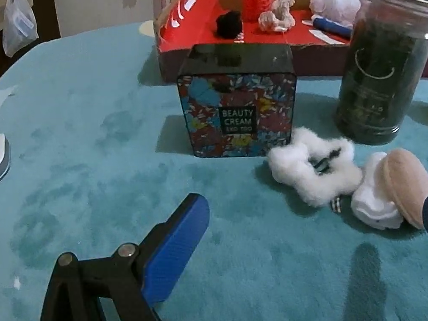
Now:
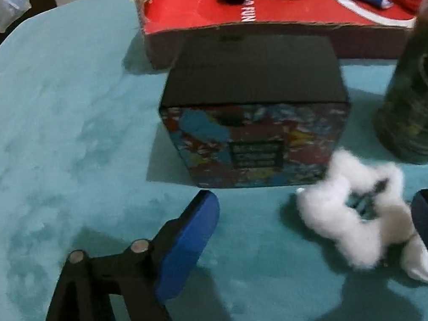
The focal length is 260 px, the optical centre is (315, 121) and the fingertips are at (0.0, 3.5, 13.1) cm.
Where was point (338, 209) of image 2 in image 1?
[296, 160]
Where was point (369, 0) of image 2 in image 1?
[341, 33]
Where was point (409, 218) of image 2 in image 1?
[358, 175]
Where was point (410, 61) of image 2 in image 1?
[352, 60]
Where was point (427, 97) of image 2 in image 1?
[364, 82]
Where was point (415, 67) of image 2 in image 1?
[354, 63]
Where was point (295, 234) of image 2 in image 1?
[266, 186]
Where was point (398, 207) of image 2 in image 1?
[348, 167]
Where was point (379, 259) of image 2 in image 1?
[332, 201]
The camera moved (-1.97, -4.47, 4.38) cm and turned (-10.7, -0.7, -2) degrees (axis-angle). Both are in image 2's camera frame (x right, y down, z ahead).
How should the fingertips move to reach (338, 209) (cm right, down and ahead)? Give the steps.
In image 1: (296, 160)
Lens distortion: small
Corrected for the turn = (296, 160) rotated by (10.7, 0.7, 2) degrees = (299, 111)
Parallax in y = 111 − 209 = -98 px
Pixels from centre = 111 − 121 = -10 px
Depth = (focal length × move down − pixels from centre × move ahead) / parallax = (260 × (-4.47) − (-10) × 4.38) / (-98) = (-1162.2 − (-43.8)) / (-98) = -1118.4 / (-98) = 11.4 cm
Right of the camera ≈ 1.1 cm
Down from the camera ≈ 4.1 cm
Offset = (right, down, depth) − fingertips = (1.1, 4.1, 11.4) − (0.0, 3.5, 13.1) = (1.1, 0.6, -1.7) cm
Between the fingers? yes
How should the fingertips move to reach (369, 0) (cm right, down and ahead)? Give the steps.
In image 1: (341, 33)
Lens distortion: too large to triangulate
Depth by eye ≈ 29.1 cm
Right of the camera ≈ 6.7 cm
Down from the camera ≈ -14.8 cm
Offset = (right, down, depth) − fingertips = (6.7, -14.8, 29.1) − (0.0, 3.5, 13.1) = (6.7, -18.3, 16.0) cm
Between the fingers? no
